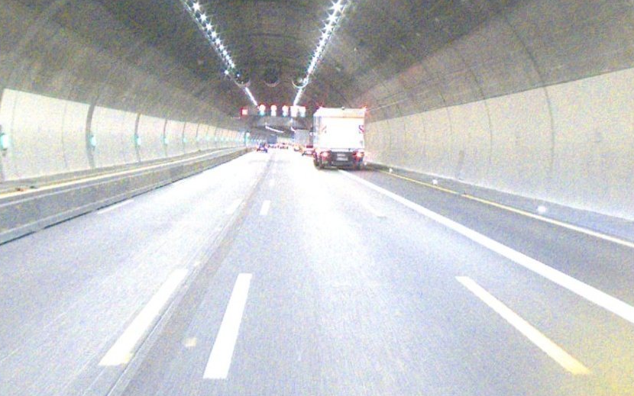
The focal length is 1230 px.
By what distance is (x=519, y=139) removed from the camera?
127 ft

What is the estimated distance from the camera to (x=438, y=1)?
39691 millimetres

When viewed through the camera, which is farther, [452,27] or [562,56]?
[452,27]

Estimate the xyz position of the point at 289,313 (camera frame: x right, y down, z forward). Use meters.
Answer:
(-0.24, 0.97, 11.03)

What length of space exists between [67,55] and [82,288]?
36.1 meters

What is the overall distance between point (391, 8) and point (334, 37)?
21385mm

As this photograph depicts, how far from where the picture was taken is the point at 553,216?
25777mm

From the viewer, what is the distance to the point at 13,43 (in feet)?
128

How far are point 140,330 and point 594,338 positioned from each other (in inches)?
143

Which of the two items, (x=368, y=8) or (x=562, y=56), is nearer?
(x=562, y=56)

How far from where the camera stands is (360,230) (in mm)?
21229

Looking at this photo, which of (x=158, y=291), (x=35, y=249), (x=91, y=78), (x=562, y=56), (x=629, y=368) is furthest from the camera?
(x=91, y=78)

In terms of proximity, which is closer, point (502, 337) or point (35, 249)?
point (502, 337)

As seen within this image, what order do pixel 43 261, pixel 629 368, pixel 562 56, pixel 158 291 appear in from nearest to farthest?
pixel 629 368
pixel 158 291
pixel 43 261
pixel 562 56

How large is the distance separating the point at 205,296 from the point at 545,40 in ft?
68.3

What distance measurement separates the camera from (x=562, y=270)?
49.9ft

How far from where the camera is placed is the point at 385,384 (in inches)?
310

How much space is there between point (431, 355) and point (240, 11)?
57402 mm

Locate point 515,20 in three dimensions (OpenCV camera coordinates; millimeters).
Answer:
(5306, -4548, 32845)

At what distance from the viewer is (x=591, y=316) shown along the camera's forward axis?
11.1 meters

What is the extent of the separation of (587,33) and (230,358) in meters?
20.2

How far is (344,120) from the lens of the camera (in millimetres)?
69155

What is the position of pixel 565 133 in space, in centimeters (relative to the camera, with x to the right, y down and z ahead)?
(651, -162, 3226)
